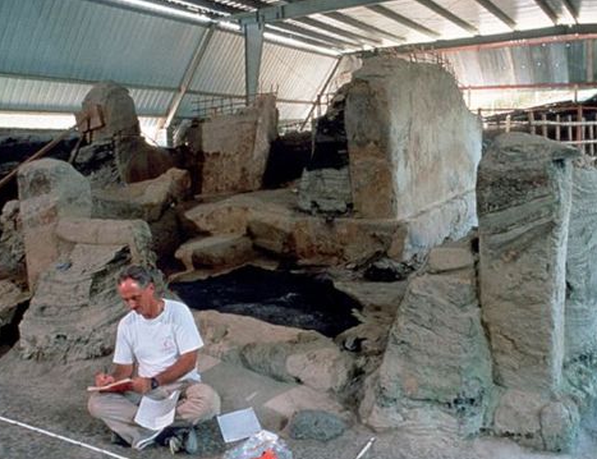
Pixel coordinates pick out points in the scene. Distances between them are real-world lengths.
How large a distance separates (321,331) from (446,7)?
45.8 ft

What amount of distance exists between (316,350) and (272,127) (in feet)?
22.0

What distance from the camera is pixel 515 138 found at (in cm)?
429

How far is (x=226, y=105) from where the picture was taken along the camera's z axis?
21501mm

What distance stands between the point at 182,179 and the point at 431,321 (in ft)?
20.9

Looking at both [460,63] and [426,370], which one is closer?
[426,370]

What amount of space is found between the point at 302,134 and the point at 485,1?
7830mm

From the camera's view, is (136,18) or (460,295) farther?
(136,18)

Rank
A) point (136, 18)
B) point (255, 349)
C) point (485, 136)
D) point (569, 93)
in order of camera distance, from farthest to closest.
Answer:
point (569, 93), point (136, 18), point (485, 136), point (255, 349)

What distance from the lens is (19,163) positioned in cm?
936

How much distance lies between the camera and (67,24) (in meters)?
15.5

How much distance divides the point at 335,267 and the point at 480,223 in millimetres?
3666

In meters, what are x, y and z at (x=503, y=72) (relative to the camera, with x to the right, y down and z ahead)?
(6.91, -5.31, 21.15)

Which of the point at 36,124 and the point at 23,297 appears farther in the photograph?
the point at 36,124

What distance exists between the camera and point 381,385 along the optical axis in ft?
14.1

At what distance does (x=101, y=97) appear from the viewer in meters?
10.7

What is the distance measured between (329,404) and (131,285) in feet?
5.60

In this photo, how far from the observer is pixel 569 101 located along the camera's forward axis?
17.5 meters

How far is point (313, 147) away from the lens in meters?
8.59

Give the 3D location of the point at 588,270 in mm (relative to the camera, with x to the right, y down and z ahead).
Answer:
(2171, 306, 4646)

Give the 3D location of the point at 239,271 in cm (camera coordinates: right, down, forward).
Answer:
(-75, 54, 794)

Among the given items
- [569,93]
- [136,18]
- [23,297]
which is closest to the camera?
[23,297]

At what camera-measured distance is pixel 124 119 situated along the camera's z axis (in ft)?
35.2
